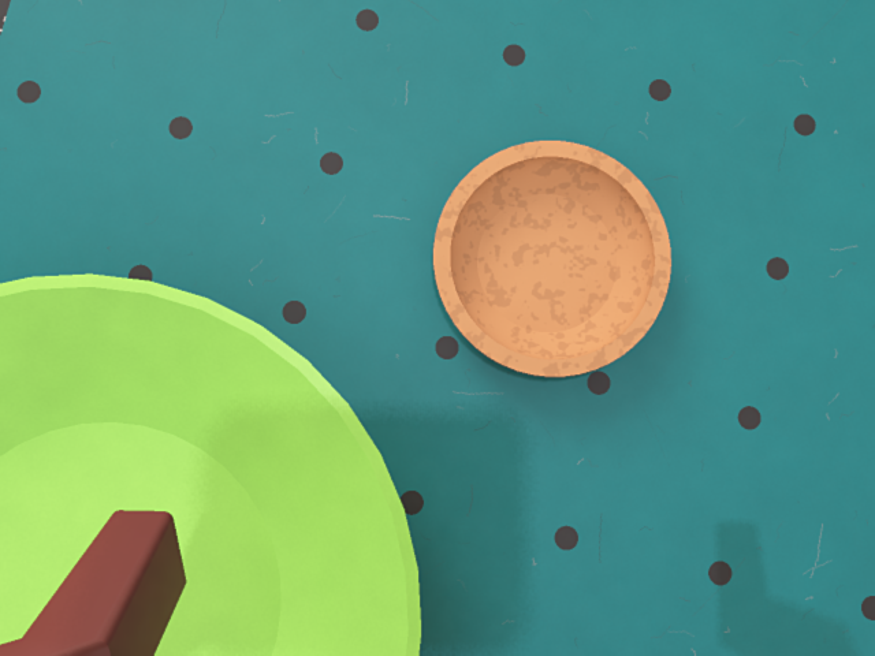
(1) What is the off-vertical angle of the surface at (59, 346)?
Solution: 55 deg
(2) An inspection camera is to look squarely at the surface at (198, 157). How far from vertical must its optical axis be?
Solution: 0 deg
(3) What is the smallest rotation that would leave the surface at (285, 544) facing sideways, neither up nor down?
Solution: 64 deg
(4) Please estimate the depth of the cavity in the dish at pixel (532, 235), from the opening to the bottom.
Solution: 0.8 centimeters
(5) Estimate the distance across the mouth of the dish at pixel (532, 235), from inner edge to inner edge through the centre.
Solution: 5.4 centimeters
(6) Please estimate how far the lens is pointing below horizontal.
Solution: 84 deg
